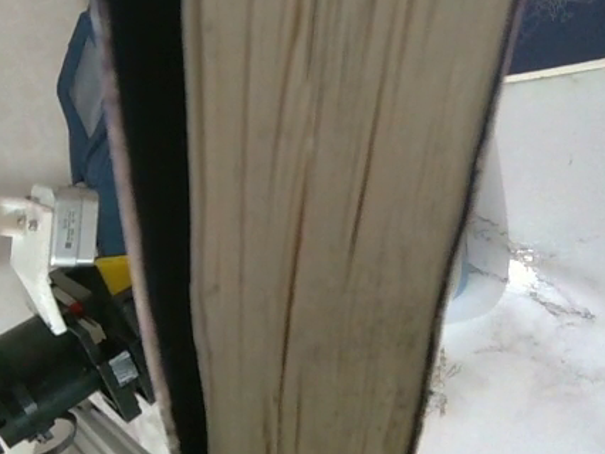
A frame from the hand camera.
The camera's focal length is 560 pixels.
Q: how far is the point at [310, 361] from the point at [4, 254] in real life
Roughly is fine.
A: 795 millimetres
Q: Between the point at [87, 205] and the point at [571, 346], how far is it? Roughly is fine.
A: 245 millimetres
Q: Is the camera more than 500 millimetres away from the point at [66, 141]? (yes/no)
A: Yes
Q: What distance separates the point at [30, 47] from the point at [26, 414]? Roughly is fine.
A: 625 millimetres
Q: In terms of depth, which comes first from the camera: the point at [310, 361] or the point at [30, 47]?
A: The point at [310, 361]
Q: Can you tell me whether the point at [26, 414] or the point at [571, 346] is closer to the camera?
A: The point at [571, 346]
